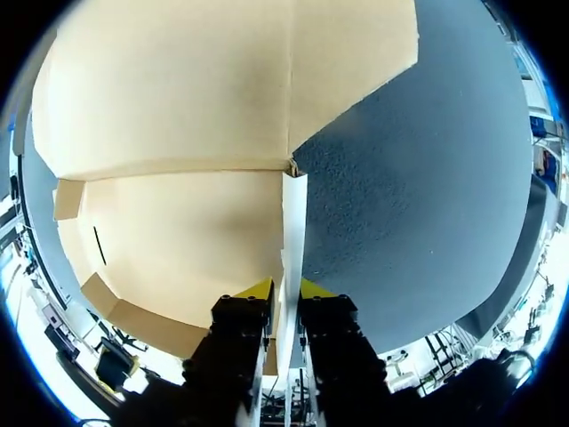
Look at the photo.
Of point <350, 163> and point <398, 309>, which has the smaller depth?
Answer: Point <350, 163>, it seems.
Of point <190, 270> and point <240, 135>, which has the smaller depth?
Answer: Point <240, 135>, it seems.
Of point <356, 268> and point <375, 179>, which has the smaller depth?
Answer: Point <375, 179>, it seems.
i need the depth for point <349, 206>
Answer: Around 4.2 in.
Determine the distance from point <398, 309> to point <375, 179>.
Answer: It's about 5.3 in.
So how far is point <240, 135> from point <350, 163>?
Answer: Approximately 2.4 in.
